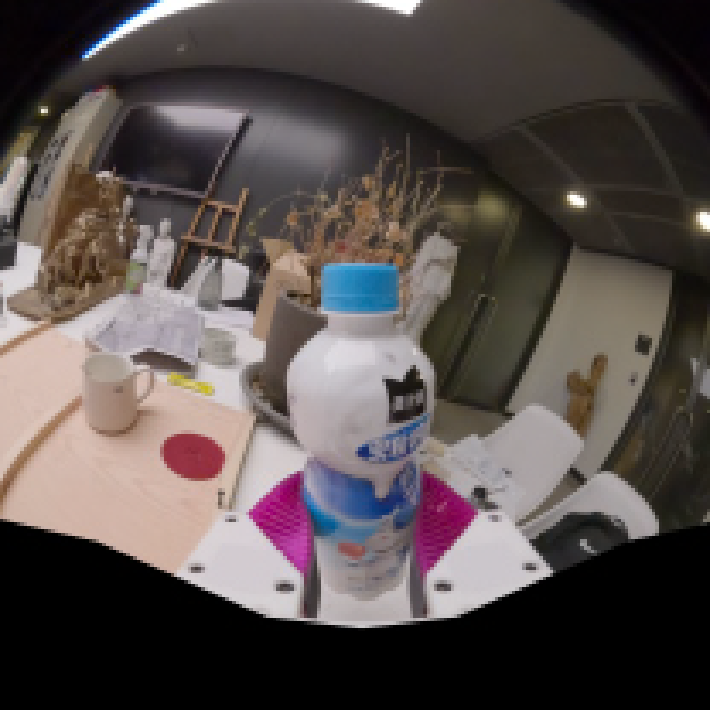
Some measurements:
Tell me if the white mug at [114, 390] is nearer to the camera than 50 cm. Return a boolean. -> True
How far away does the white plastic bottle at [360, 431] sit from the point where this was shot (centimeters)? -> Along the camera's viewing axis, the white plastic bottle at [360, 431] is 8.5 cm out.
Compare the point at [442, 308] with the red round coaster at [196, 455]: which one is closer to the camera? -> Between the point at [442, 308] and the red round coaster at [196, 455], the lens is nearest to the red round coaster at [196, 455].
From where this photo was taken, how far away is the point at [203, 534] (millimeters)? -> The estimated depth of the point at [203, 534] from the camera is 224 mm.
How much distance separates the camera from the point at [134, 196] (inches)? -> From where the picture was taken, the point at [134, 196] is about 72.3 in away.
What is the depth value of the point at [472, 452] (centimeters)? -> The distance between the lens and the point at [472, 452] is 117.8 cm.
